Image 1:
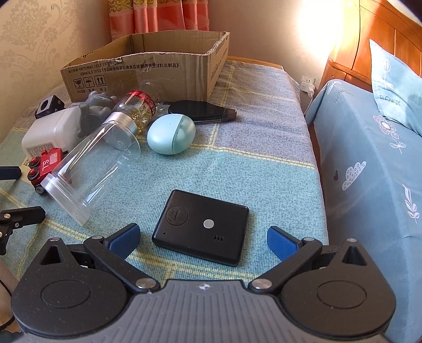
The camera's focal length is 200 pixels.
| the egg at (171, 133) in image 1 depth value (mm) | 192 |
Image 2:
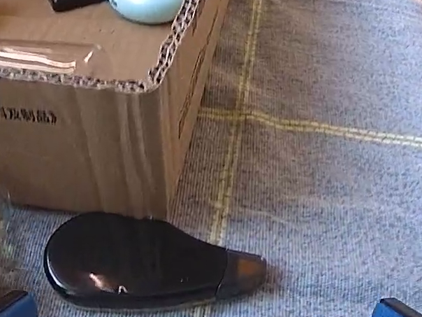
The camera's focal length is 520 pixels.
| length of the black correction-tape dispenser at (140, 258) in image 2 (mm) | 88 |
